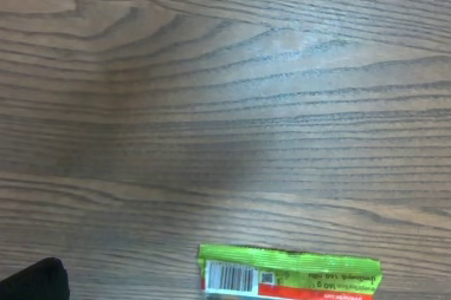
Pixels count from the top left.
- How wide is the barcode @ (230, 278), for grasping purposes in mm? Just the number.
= 23
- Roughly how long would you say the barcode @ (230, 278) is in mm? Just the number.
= 39
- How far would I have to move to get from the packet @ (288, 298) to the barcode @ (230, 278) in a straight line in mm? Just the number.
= 50
